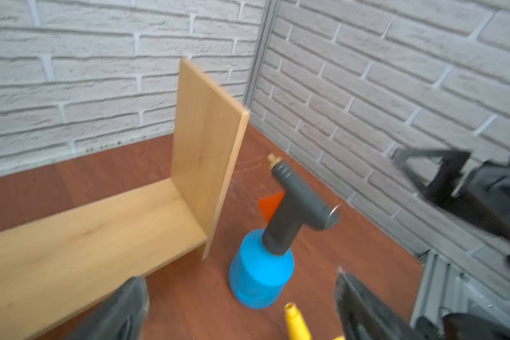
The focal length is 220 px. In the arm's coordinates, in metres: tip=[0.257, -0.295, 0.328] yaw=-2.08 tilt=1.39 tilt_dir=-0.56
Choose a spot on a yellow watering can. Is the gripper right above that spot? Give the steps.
Yellow watering can: at (298, 333)
Going straight down, the gripper lands: below the picture
Error right in the picture ~ 0.127 m
Error up in the picture ~ 0.051 m
Picture right, in the arm's axes = (cos(yaw), sin(yaw)) = (cos(-2.08), sin(-2.08)) = (-0.487, -0.873)
Picture up, in the arm's axes = (-sin(yaw), cos(yaw)) = (0.873, -0.487)
Move = error right * picture right + error up * picture up = 0.127 * (-0.487, -0.873) + 0.051 * (0.873, -0.487) = (-0.017, -0.136) m
New position = tip + move = (0.257, -0.295) + (-0.017, -0.136) = (0.240, -0.431) m
Distance to move = sqrt((-0.017)**2 + (-0.136)**2) = 0.137 m
Lined up (within 0.02 m)? 0.137 >= 0.02, so no
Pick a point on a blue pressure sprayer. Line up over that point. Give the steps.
Blue pressure sprayer: at (263, 261)
Going straight down, the gripper lands: below the picture
Error right in the picture ~ 0.079 m
Error up in the picture ~ 0.125 m
Picture right, in the arm's axes = (cos(yaw), sin(yaw)) = (cos(-2.08), sin(-2.08)) = (-0.487, -0.873)
Picture up, in the arm's axes = (-sin(yaw), cos(yaw)) = (0.873, -0.487)
Move = error right * picture right + error up * picture up = 0.079 * (-0.487, -0.873) + 0.125 * (0.873, -0.487) = (0.071, -0.130) m
New position = tip + move = (0.257, -0.295) + (0.071, -0.130) = (0.328, -0.425) m
Distance to move = sqrt(0.071**2 + (-0.130)**2) = 0.148 m
Lined up already (within 0.02 m)? 0.148 >= 0.02, so no
